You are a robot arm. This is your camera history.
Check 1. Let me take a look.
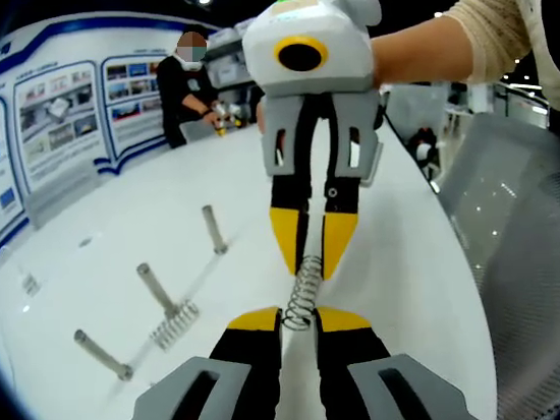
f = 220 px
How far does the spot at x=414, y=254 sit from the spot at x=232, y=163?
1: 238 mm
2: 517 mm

2: 517 mm

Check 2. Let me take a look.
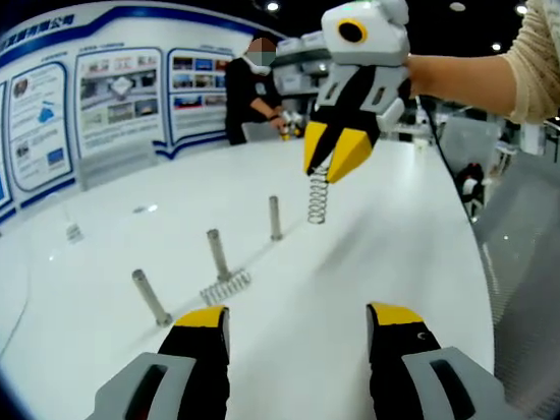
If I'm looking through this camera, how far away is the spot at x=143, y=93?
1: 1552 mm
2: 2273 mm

1: 1552 mm

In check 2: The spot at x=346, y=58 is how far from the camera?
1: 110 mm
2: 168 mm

2: 168 mm

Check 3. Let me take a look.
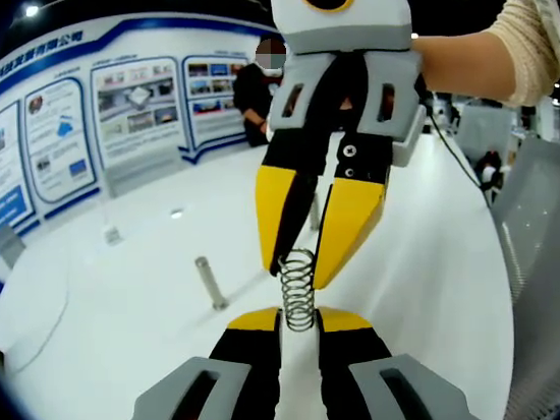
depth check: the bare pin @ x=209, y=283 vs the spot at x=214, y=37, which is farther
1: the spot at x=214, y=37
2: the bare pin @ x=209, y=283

1: the spot at x=214, y=37

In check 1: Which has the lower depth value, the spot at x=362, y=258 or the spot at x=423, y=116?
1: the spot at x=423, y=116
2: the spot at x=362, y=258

2: the spot at x=362, y=258

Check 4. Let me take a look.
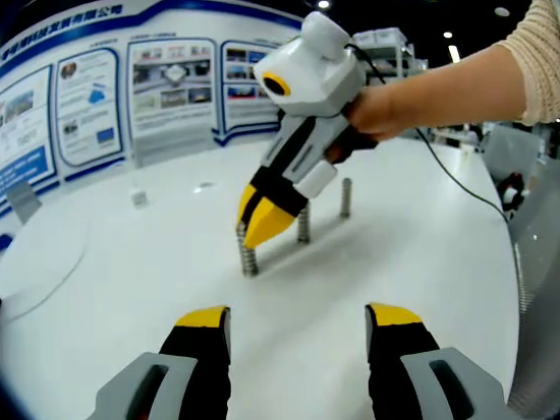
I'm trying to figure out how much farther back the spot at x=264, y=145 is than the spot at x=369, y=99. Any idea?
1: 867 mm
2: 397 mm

1: 867 mm

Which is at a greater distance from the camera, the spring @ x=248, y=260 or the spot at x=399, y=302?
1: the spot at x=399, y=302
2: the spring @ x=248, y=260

2: the spring @ x=248, y=260

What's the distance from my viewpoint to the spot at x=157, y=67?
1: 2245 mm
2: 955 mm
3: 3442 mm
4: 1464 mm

4: 1464 mm

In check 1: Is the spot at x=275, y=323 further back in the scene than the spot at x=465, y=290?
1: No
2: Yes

1: No

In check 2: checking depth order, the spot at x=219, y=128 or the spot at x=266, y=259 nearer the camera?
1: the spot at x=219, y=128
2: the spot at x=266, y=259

2: the spot at x=266, y=259

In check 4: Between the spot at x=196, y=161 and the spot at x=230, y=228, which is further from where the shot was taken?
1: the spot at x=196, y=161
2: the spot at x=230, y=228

1: the spot at x=196, y=161

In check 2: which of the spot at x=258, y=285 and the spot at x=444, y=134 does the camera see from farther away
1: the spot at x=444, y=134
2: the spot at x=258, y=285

1: the spot at x=444, y=134

